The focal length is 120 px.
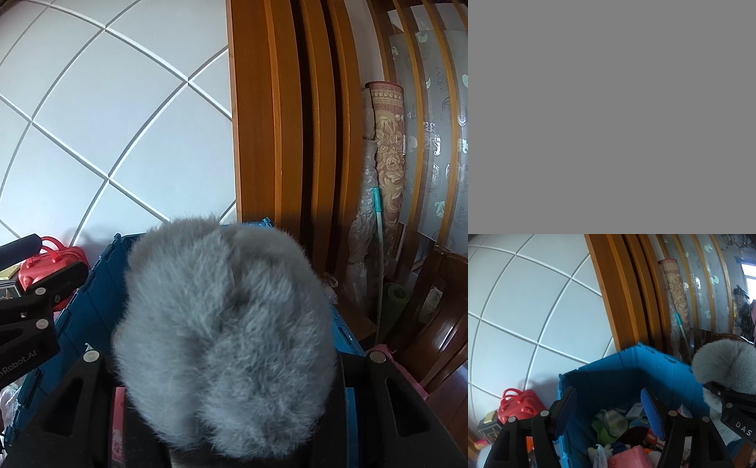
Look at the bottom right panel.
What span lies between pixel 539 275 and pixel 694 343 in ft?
4.850

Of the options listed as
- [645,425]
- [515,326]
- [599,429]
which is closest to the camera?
[645,425]

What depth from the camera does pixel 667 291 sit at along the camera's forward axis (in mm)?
846

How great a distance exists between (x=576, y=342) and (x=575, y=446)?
57.0 centimetres

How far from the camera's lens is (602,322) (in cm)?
74.4

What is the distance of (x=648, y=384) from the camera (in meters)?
0.558

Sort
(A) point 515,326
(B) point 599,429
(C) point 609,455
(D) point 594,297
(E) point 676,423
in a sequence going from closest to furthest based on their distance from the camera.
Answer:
(E) point 676,423, (C) point 609,455, (B) point 599,429, (A) point 515,326, (D) point 594,297

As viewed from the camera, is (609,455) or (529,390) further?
(529,390)

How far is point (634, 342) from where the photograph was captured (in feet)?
2.527

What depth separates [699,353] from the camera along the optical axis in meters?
0.099

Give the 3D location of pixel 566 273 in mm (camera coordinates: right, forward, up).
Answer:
(-258, 559, 450)

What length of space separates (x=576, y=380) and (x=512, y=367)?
1.332ft

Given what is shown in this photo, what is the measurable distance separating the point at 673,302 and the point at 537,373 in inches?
45.05

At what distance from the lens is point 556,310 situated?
59.1cm

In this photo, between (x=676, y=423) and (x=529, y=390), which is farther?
(x=529, y=390)

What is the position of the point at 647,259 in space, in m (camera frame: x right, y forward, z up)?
(0.254, 0.655, 0.652)

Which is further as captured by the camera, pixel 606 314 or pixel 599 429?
pixel 606 314

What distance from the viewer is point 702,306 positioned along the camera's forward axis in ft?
3.087

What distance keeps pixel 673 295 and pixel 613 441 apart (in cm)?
109.4

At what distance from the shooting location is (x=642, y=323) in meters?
0.713

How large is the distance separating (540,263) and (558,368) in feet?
2.099

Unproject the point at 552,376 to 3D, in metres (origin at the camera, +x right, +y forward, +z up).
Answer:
(-0.355, 0.650, -0.150)

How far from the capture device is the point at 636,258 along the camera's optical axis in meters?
0.593
